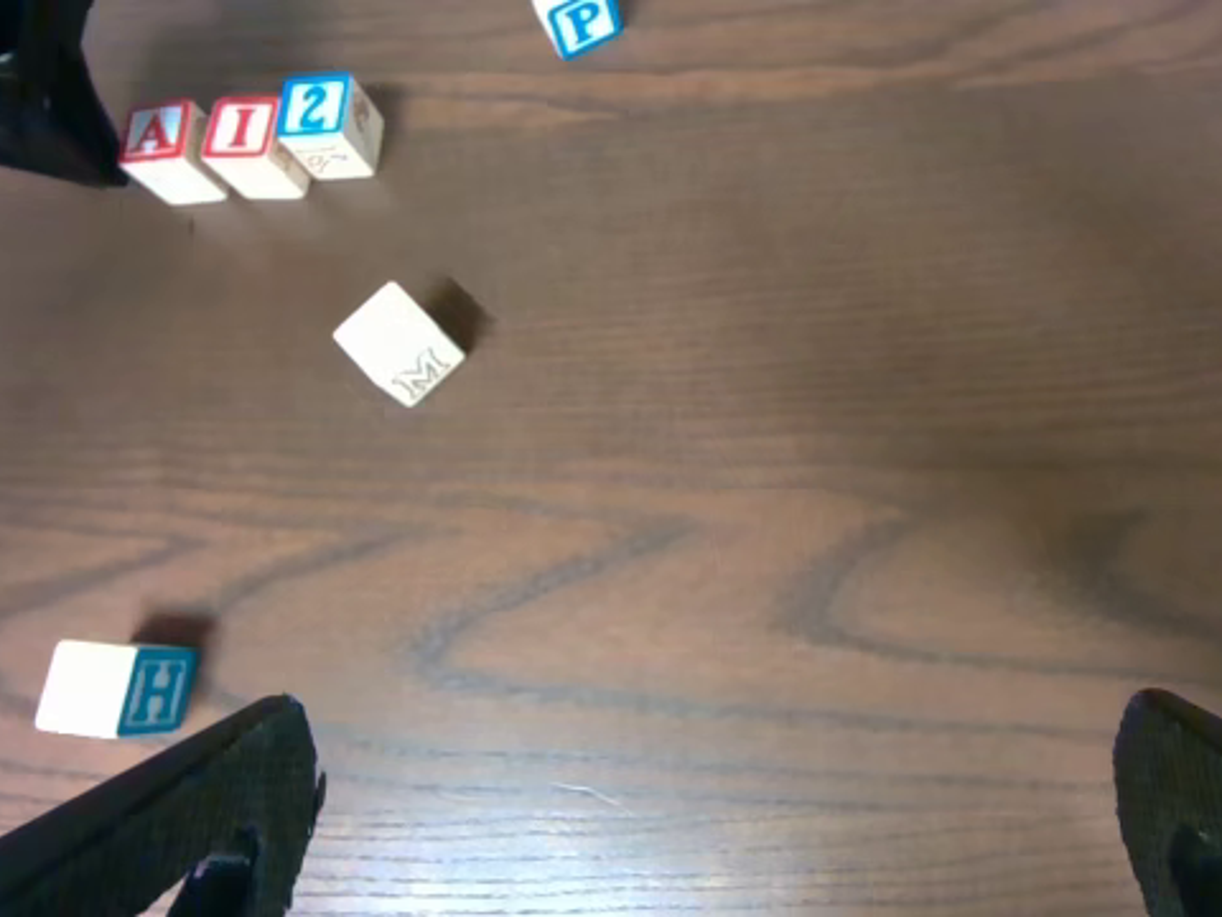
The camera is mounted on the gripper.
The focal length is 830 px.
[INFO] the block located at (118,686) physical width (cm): 3
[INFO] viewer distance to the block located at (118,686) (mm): 281
